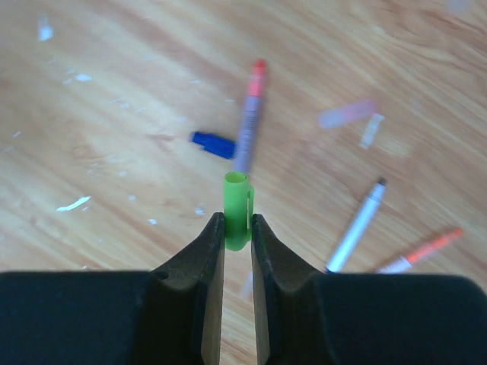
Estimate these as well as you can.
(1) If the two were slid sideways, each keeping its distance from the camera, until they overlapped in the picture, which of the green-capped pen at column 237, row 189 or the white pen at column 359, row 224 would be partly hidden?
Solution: the white pen
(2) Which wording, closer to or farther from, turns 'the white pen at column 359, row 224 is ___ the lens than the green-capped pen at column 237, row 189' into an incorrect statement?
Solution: closer to
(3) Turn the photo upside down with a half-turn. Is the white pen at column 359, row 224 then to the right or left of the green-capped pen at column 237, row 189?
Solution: left
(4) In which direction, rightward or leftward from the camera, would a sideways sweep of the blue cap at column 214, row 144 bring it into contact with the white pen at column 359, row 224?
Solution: rightward
